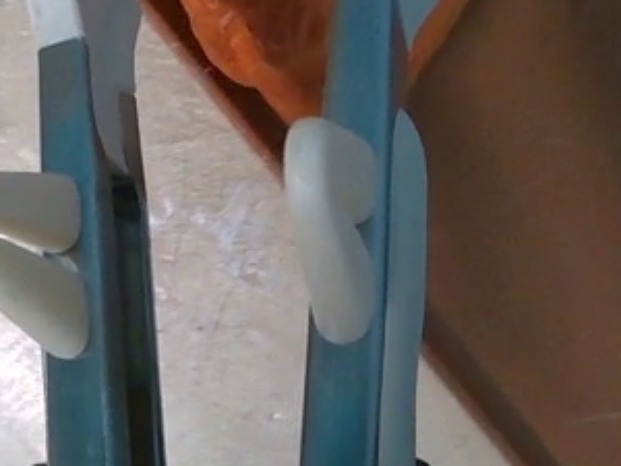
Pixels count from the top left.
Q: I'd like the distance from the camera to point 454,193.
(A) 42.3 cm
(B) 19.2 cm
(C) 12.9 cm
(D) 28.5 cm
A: (B) 19.2 cm
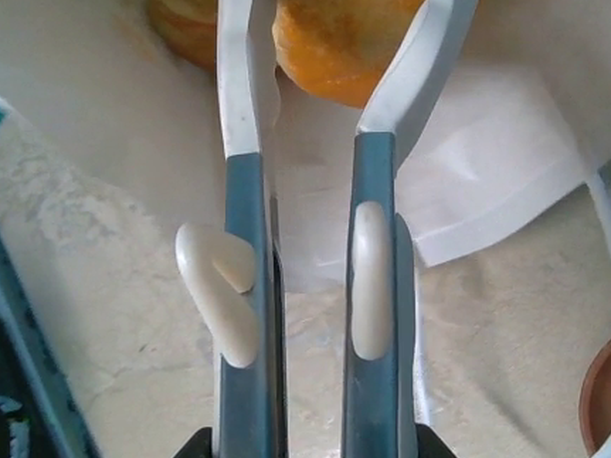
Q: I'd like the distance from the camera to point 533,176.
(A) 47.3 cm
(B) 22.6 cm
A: (B) 22.6 cm
